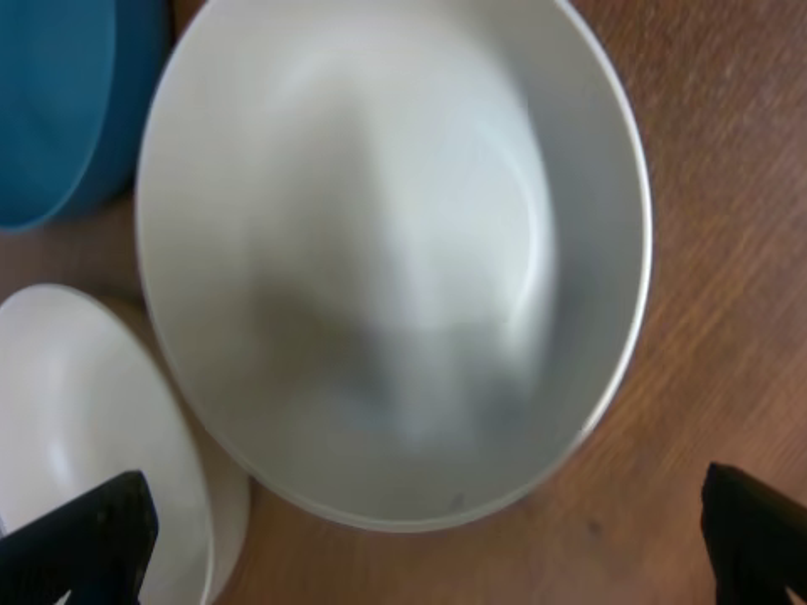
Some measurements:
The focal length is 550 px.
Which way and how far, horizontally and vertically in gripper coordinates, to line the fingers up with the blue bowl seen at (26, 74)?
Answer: Shift 23.8 cm left and 6.0 cm up.
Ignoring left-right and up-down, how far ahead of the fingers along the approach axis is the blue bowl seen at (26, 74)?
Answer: 28.1 cm along the approach axis.
